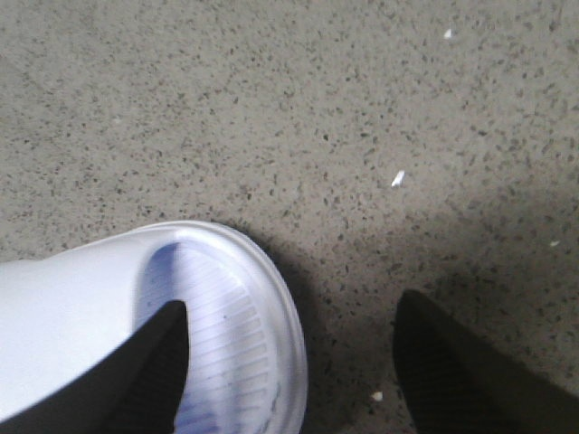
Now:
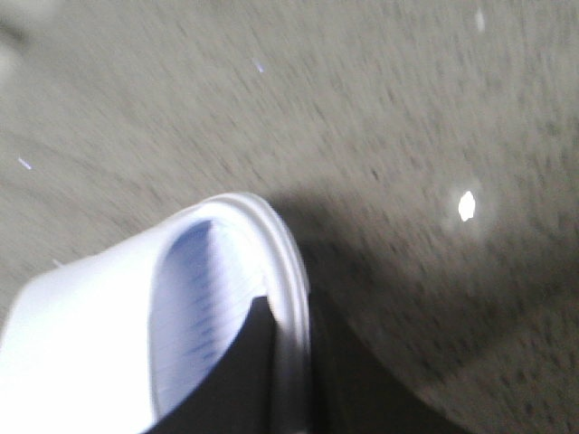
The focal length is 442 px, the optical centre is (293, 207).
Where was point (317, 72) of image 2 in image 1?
[294, 12]
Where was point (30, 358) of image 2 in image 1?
out of view
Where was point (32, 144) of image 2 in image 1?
out of view
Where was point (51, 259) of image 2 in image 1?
out of view
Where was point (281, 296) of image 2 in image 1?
moved
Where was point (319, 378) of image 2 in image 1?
on the gripper
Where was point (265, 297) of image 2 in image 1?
moved
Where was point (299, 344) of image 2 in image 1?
moved
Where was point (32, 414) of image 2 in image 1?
out of view
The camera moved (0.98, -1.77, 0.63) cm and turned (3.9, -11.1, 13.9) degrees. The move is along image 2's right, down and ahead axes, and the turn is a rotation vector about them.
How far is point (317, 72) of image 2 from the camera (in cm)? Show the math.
In image 1: (294, 12)
Lens distortion: small
Corrected for the turn = (294, 12) rotated by (-3.9, 11.1, -13.9) degrees = (336, 40)
Parallax in y = 40 − 72 = -32 px
Pixels from centre = 40 − 207 = -167 px
Depth = (focal length × move down − pixels from centre × move ahead) ÷ parallax = (442 × (-1.77) − (-167) × 0.63) ÷ (-32) = (-782.34 − (-105.21)) ÷ (-32) = -677.13 ÷ (-32) = 21.2 cm
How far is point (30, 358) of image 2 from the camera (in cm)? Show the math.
In image 1: out of view, so can't triangulate
Depth by eye ≈ 16.7 cm
